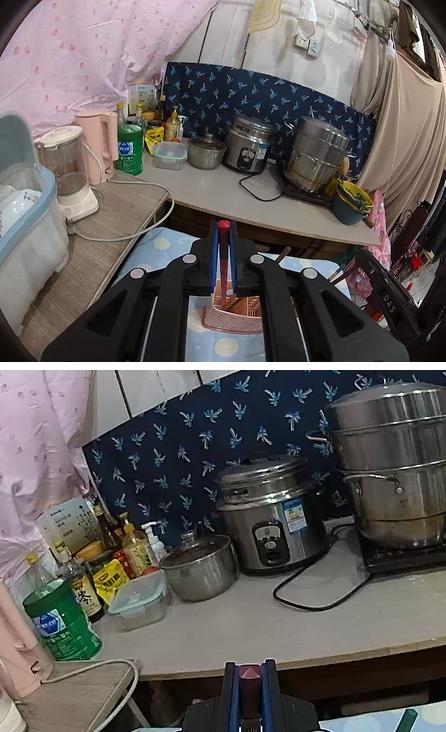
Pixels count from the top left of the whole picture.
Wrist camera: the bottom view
Input: Guess how far point (322, 619) is from the lens.
Output: Roughly 60.2 centimeters.
Input: Which of point (232, 393) and point (410, 387) is at the front, depth-wise?
Output: Point (410, 387).
Input: Say the depth of point (318, 422).
Output: Roughly 92.1 centimeters.
Input: From the camera's point of view, which is nearer: point (15, 463) or point (127, 661)?
Output: Point (127, 661).
Input: How long would a straight line from point (127, 661) to point (15, 463) be?
Output: Roughly 70.1 centimeters.
Input: Compute the norm of the vector from point (167, 412) to point (232, 393).
Output: Roughly 21.3 centimeters.
Input: From the camera, how far is point (167, 412)?
Output: Roughly 102.7 centimeters.
